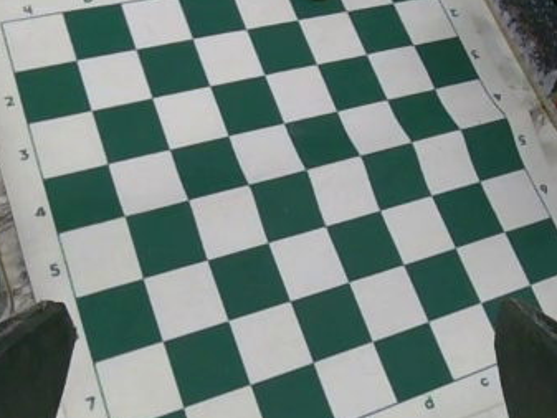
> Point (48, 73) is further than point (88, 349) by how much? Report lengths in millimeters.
64 mm.
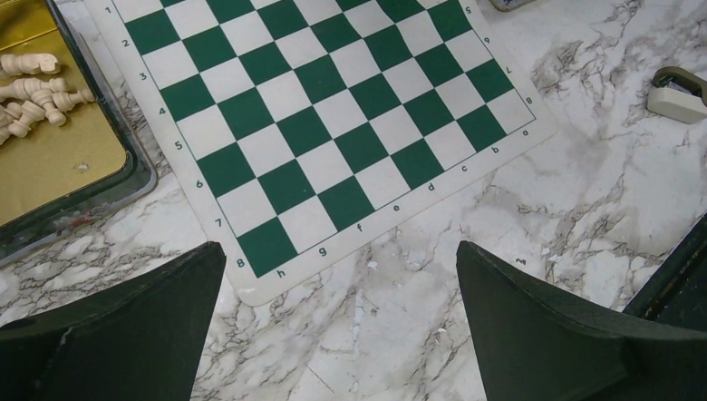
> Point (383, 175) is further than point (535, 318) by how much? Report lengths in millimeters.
261 mm.
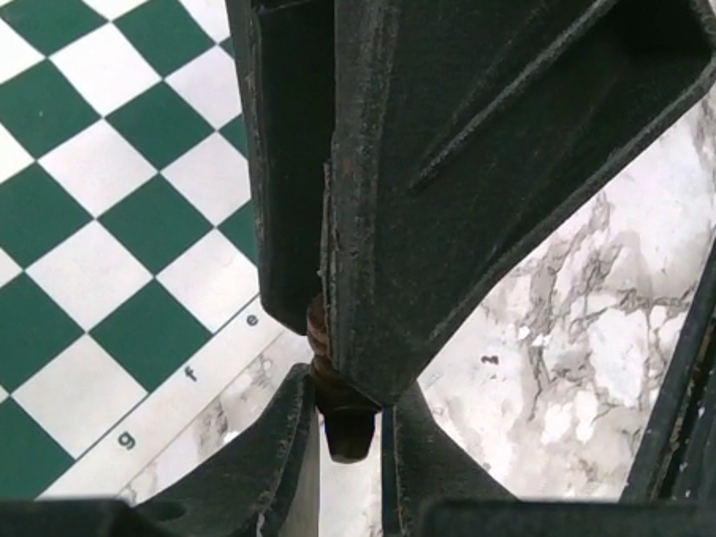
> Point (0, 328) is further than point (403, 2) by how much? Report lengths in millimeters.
186 mm.
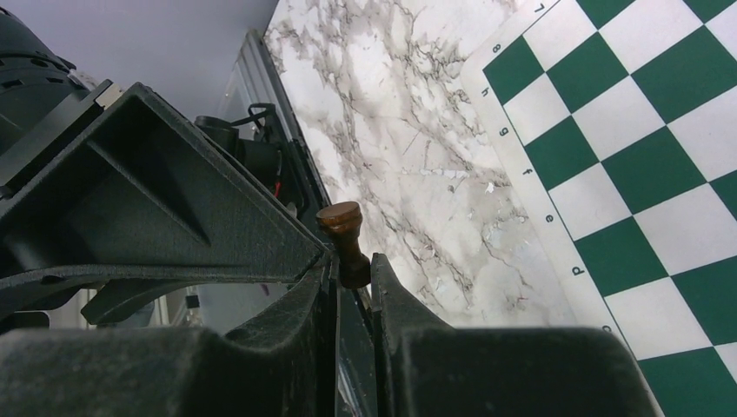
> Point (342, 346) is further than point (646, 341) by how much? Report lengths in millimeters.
212 mm.
